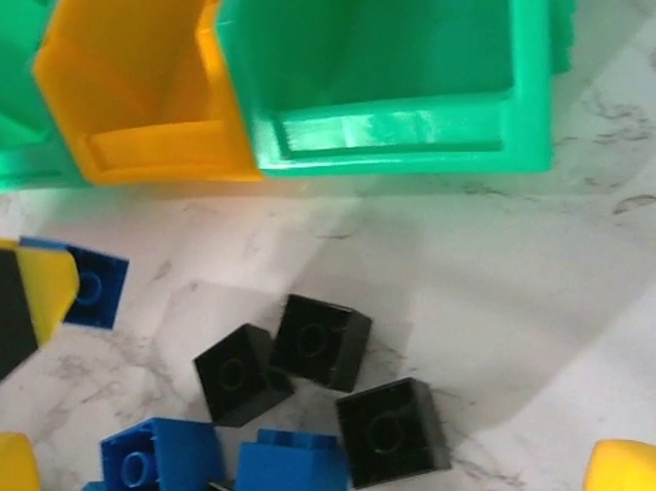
**What's the distance to the green bin at (392, 50) from the camera position in m?**
0.272 m.

**Need the farther of point (580, 78) and the black bricks at (391, 432) from the camera.**
Point (580, 78).

**closer one? point (382, 77) / point (13, 450)**
Point (13, 450).

